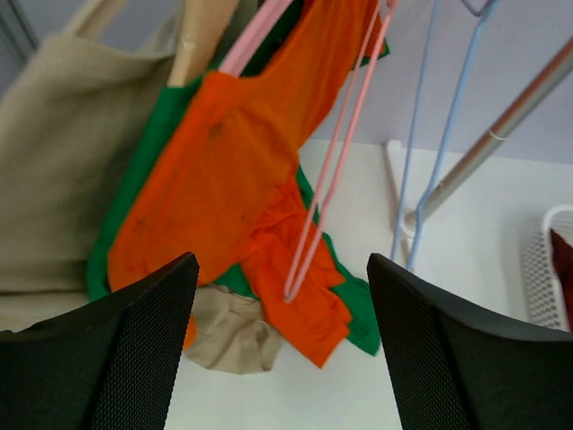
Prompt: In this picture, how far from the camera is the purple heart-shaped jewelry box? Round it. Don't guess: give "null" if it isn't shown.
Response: null

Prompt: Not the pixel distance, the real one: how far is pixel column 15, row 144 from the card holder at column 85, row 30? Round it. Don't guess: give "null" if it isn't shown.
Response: null

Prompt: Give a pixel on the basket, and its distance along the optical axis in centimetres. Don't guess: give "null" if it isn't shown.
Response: column 542, row 269, 55 centimeters

